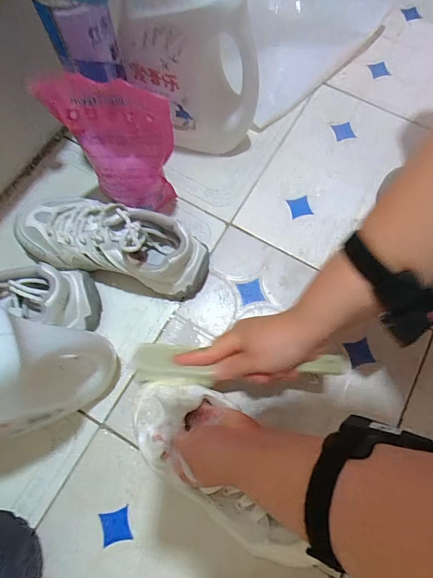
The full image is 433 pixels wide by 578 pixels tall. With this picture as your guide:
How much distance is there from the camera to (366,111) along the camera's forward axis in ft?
1.847

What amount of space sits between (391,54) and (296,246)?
41.6cm

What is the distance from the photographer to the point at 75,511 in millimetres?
404

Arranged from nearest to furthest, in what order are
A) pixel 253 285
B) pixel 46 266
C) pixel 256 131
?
pixel 46 266 → pixel 253 285 → pixel 256 131

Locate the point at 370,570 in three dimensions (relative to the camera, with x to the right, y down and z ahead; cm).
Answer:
(8.4, 15.4, 20.5)

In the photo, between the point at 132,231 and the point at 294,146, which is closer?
the point at 132,231

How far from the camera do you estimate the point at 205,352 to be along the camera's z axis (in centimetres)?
38.7

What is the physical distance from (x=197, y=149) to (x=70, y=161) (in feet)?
0.620

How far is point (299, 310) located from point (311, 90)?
1.407 feet

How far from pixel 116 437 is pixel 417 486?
1.051 ft

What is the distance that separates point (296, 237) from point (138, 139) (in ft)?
0.807

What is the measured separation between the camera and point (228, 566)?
395mm

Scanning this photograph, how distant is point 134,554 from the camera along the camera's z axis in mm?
393

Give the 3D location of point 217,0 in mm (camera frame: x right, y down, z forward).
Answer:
(1, -274, 325)

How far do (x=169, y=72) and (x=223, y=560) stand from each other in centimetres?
54.4

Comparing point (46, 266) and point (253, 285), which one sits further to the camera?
point (253, 285)

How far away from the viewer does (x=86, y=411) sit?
43.4 centimetres

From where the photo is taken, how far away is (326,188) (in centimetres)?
52.2

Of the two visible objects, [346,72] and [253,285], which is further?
[346,72]

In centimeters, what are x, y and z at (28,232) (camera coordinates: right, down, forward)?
(-23.0, -7.0, 43.5)

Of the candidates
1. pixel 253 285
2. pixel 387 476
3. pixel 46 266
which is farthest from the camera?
pixel 253 285

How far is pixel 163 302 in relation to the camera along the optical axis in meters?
0.469

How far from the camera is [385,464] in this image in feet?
0.765
